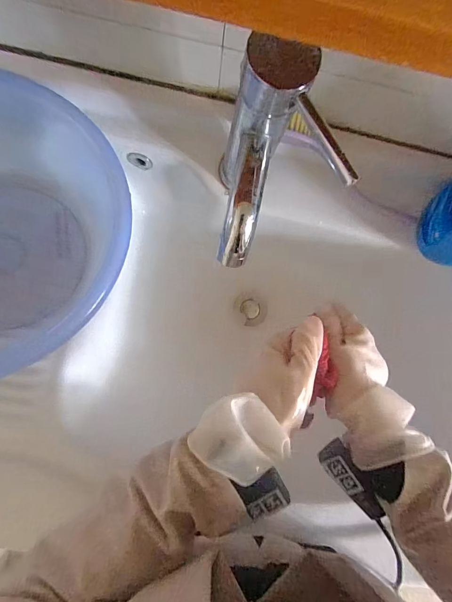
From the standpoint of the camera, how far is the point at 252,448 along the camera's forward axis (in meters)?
0.258

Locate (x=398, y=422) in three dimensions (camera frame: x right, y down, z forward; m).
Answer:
(0.145, 0.102, 0.276)

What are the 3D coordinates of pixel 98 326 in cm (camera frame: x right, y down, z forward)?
(-18.1, 3.6, 46.9)

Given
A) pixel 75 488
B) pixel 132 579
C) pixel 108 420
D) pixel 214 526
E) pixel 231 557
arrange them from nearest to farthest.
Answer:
pixel 132 579 → pixel 214 526 → pixel 231 557 → pixel 75 488 → pixel 108 420

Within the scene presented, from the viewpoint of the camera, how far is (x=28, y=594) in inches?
7.96

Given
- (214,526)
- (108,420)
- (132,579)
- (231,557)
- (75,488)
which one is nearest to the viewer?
(132,579)

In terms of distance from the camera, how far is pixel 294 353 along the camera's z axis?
0.295 m

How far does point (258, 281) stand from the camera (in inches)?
22.62

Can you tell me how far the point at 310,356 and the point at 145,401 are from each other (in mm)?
294

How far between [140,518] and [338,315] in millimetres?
245

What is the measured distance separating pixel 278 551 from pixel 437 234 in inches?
14.84

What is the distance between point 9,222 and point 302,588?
0.498 m

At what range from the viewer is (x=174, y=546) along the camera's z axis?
236 millimetres

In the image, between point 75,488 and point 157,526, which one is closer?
point 157,526

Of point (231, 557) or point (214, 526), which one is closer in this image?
point (214, 526)

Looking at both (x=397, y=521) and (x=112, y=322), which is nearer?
(x=397, y=521)

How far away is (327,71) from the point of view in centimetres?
39.0

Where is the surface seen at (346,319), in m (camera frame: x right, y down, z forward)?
(0.121, 0.019, 0.331)

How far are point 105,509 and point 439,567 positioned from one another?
0.260 meters

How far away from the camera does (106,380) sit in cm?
46.1

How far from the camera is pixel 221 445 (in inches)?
9.85

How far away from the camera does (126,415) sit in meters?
0.465

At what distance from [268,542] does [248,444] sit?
0.506 ft
